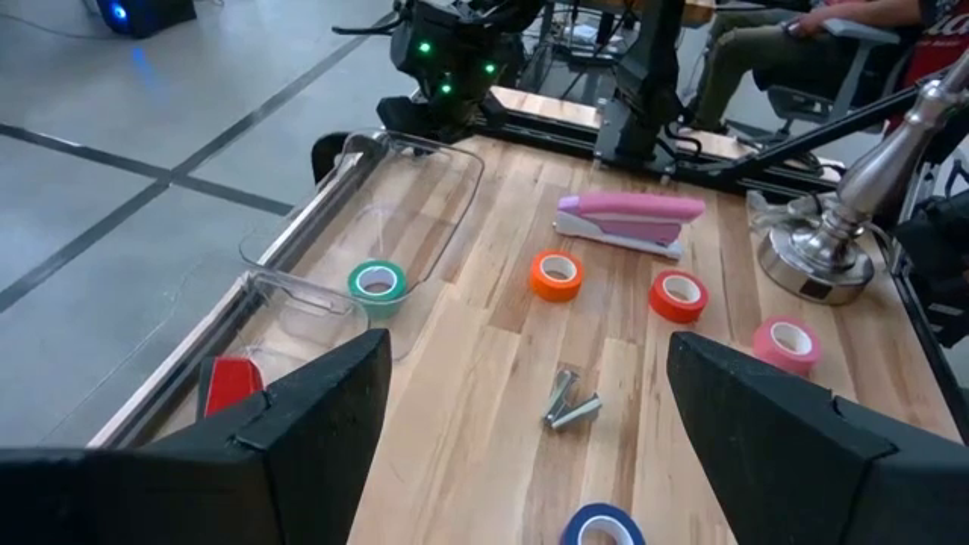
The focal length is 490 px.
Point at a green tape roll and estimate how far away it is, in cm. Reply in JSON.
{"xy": [374, 274], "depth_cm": 53.2}
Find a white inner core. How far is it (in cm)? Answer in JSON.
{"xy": [789, 335], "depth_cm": 53.4}
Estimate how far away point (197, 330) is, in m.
0.478
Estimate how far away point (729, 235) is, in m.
0.685
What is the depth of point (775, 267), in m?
0.620
